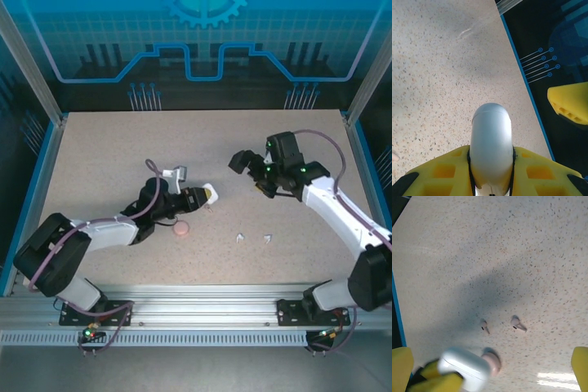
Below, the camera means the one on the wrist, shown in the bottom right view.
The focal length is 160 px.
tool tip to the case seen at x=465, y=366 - 9 cm
